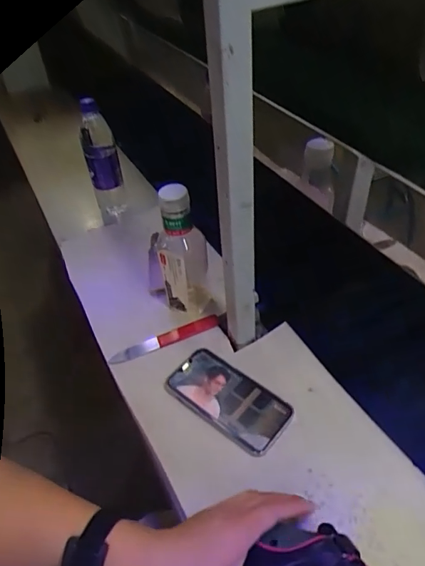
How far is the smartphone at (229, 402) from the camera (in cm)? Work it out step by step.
Edges: (180, 365), (279, 435)
True size across the view ≈ 16.0 cm
Size in the image = √((279 − 180)² + (435 − 365)²) = 121 px
Focal length ≈ 450 px
Depth = focal length × true size / size in the image = 450 × 16.0 / 121 = 59.5 cm
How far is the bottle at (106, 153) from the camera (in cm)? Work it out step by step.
Edges: (83, 97), (118, 222)
True size across the view ≈ 26.7 cm
Size in the image = √((118 − 83)² + (222 − 97)²) = 130 px
Depth = focal length × true size / size in the image = 450 × 26.7 / 130 = 92.4 cm
